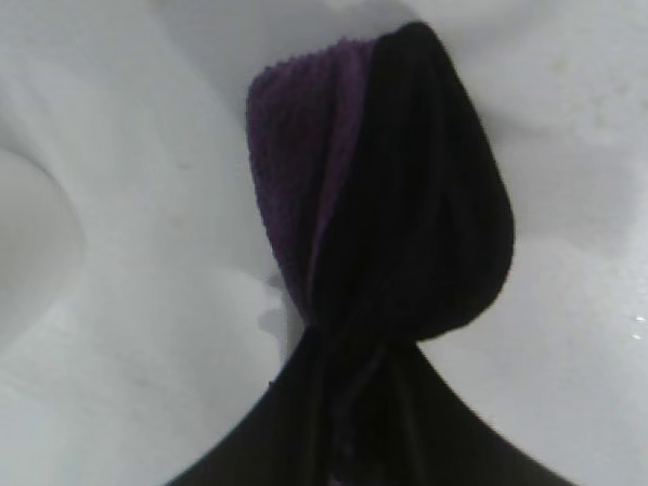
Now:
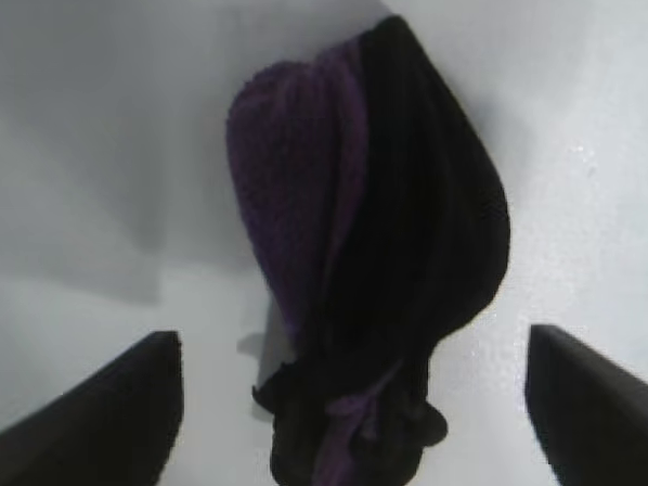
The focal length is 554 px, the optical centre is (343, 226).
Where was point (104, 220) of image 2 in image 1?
hidden
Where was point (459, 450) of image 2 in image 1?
out of view
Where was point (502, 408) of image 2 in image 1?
out of view
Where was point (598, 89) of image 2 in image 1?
out of view
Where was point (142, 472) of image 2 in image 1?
on the gripper
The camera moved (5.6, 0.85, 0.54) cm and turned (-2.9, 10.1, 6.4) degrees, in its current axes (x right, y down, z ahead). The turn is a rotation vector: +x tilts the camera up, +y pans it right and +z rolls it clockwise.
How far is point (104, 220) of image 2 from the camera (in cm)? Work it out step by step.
In image 1: hidden, so can't triangulate
Depth by eye ≈ 15.2 cm
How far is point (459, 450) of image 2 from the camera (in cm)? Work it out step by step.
In image 1: out of view, so can't triangulate
Depth by eye ≈ 18.6 cm
